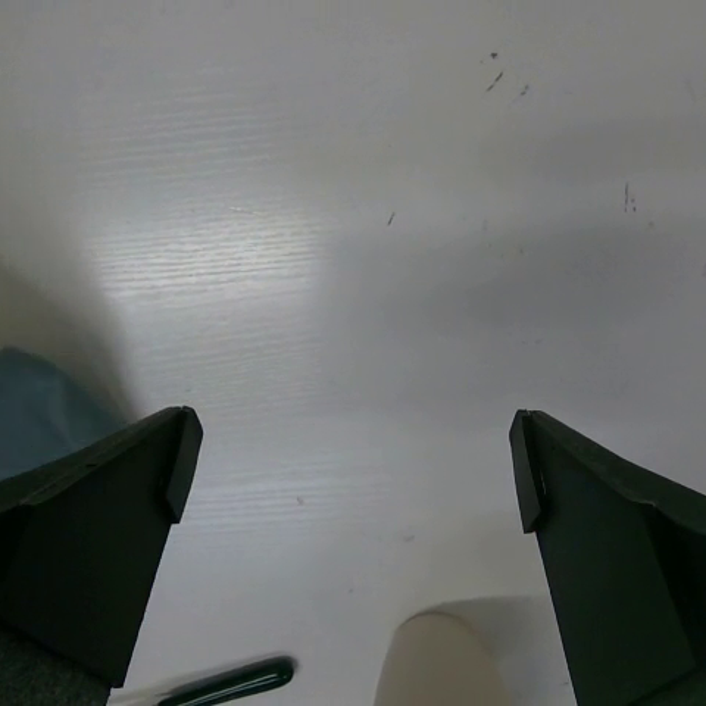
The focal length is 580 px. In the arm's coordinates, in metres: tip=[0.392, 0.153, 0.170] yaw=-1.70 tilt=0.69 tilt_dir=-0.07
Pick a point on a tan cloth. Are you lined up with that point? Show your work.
Tan cloth: at (439, 665)
Going straight down, the gripper lands at: (380, 333)
Offset right in the image ≈ 0.031 m
Offset up in the image ≈ -0.160 m
Image right, in the arm's axes = (cos(yaw), sin(yaw)) = (cos(-1.70), sin(-1.70)) = (-0.129, -0.992)
Image up, in the arm's axes = (-sin(yaw), cos(yaw)) = (0.992, -0.129)
Move = offset right · image right + offset up · image up = 0.031 · (-0.129, -0.992) + (-0.160) · (0.992, -0.129) = (-0.163, -0.010) m
Target = tip + move = (0.392, 0.153) + (-0.163, -0.010) = (0.229, 0.143) m
Length of the move = √((-0.163)² + (-0.010)²) = 0.163 m
Lined up (within 0.02 m)? 0.163 ≥ 0.02, so no
